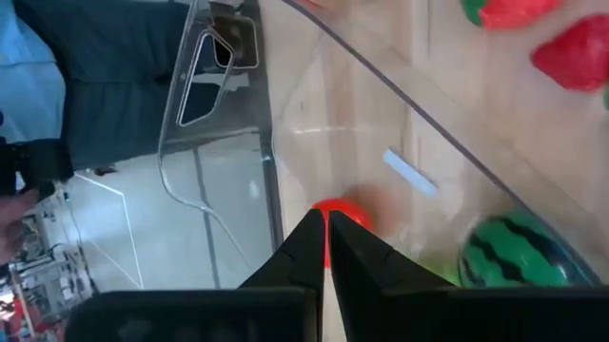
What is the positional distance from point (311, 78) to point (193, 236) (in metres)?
2.45

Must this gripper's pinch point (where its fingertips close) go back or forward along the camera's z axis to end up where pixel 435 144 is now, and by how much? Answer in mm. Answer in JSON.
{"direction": "forward", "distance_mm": 92}

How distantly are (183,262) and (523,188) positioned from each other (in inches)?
113.90

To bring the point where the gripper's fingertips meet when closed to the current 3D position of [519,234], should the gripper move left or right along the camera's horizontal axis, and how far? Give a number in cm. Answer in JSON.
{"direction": "right", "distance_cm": 9.4}

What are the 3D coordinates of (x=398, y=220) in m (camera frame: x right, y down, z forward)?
(0.071, 0.039, 0.232)

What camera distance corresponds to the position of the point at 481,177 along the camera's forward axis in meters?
0.19

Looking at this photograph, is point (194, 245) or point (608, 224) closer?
point (608, 224)

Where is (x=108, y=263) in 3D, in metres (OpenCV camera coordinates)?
(-2.466, 1.201, 3.904)

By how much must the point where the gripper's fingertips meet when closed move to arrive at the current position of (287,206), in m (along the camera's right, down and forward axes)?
(-0.026, 0.019, 0.202)

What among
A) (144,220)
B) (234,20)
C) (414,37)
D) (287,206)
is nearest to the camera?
(414,37)

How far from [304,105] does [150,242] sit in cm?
330.5

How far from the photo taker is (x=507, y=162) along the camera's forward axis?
6.94 inches

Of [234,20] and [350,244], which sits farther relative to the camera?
[234,20]

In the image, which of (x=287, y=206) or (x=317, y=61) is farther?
(x=287, y=206)

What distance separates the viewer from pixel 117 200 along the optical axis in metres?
3.48

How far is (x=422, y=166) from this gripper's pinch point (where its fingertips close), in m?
0.12

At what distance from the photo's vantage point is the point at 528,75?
162mm

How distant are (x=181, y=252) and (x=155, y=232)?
1.584ft

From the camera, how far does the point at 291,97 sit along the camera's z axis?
0.28 meters

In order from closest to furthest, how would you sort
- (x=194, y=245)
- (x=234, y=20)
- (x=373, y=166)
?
(x=373, y=166)
(x=234, y=20)
(x=194, y=245)

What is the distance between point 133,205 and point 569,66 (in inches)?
142.73

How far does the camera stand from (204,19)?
10.04 inches

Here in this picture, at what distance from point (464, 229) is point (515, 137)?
0.214 ft

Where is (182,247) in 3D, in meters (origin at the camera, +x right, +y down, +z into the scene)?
(-1.030, 0.668, 2.635)

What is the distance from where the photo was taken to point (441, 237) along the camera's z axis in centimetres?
21.2

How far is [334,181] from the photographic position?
0.870 feet

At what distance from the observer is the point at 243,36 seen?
0.867 feet
